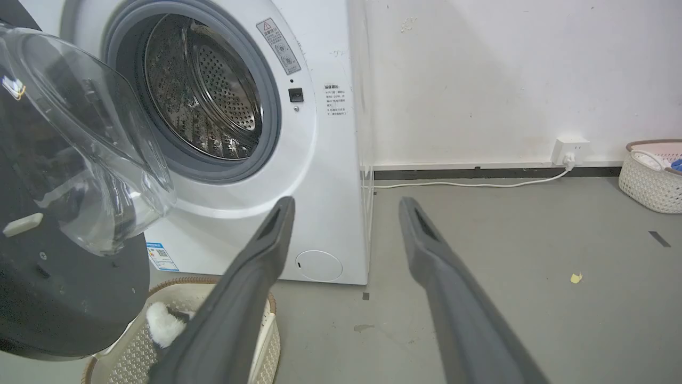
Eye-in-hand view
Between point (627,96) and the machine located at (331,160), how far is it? 1014 mm
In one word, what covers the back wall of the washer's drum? Holes
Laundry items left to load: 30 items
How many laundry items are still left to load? 30 items
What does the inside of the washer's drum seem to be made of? It looks like shiny metal.
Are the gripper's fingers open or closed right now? The gripper is open, with a clear gap between its two fingers.
